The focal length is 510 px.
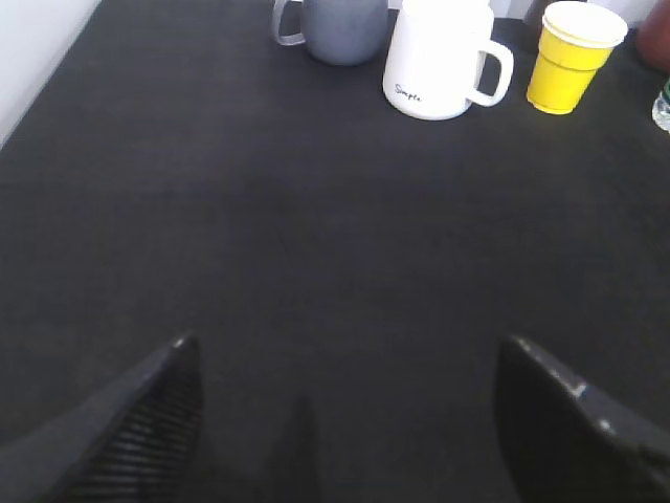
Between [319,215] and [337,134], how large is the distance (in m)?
0.097

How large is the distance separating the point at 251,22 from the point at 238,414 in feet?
1.414

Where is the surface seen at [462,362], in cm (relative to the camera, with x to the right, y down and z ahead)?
(7.5, 7.6, 30.5)

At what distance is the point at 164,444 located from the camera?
0.086 m

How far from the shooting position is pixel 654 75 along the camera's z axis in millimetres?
546

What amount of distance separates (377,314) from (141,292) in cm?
14.7

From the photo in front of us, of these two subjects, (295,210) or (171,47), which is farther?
(171,47)

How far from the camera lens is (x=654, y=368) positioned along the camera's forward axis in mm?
312

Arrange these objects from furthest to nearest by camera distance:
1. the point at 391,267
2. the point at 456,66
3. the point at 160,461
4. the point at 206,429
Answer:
1. the point at 456,66
2. the point at 391,267
3. the point at 206,429
4. the point at 160,461

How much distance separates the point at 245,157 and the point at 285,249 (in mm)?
101

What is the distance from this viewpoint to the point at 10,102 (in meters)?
0.469

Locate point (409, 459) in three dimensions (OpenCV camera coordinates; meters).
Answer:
(0.038, 0.116, 0.266)

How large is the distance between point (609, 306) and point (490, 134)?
0.600 feet

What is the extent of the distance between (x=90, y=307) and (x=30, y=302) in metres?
0.035

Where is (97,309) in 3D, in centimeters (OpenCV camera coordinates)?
(-14.2, 4.5, 31.1)

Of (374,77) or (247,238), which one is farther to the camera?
(374,77)

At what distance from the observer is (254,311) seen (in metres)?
0.317

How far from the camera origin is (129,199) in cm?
37.2

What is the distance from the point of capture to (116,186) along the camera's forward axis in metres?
0.380

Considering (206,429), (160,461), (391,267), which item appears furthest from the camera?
(391,267)

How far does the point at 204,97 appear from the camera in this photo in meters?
0.461

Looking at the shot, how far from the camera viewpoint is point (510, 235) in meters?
0.375

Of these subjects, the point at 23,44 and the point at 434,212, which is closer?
the point at 434,212
